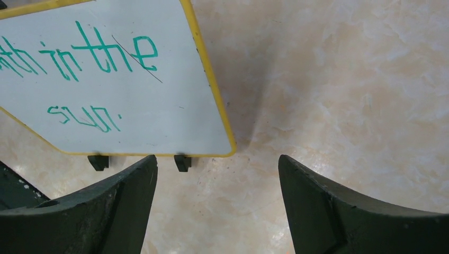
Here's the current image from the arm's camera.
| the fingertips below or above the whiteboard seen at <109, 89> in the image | Below |
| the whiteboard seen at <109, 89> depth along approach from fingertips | 10.2 centimetres |
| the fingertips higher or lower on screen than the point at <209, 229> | Higher |
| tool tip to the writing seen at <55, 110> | 24.8 centimetres |
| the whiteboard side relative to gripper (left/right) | Left |
